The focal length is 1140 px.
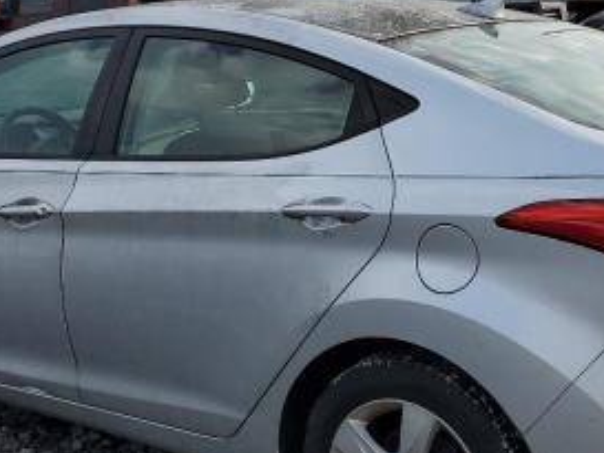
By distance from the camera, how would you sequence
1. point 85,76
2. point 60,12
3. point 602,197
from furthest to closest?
point 60,12, point 85,76, point 602,197

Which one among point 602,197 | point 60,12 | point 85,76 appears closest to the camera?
point 602,197

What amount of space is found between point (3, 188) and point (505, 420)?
191 centimetres

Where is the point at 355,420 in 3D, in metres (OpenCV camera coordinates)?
(0.14, 0.50, 2.92)

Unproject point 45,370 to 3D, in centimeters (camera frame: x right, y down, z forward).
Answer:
(-82, 46, 369)

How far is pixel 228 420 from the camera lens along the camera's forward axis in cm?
321

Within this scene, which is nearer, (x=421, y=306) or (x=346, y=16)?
(x=421, y=306)

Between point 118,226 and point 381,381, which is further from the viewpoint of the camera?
point 118,226

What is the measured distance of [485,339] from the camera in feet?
8.50

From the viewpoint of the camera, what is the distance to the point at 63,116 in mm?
3728

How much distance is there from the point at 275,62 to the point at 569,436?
52.8 inches

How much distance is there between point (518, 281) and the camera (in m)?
2.58

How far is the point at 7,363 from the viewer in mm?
3817

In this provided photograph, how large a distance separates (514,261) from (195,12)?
1.44m

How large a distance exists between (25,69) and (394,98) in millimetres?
1569

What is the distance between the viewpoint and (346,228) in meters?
2.86

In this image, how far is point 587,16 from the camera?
44.7ft

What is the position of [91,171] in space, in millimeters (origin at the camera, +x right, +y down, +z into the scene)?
(-639, -167, 3520)

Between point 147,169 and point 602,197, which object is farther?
point 147,169

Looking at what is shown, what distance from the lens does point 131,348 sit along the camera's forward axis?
11.2ft

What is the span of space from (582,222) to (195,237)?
1141 millimetres

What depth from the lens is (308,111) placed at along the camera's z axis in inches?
122

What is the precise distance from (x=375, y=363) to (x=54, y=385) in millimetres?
1295
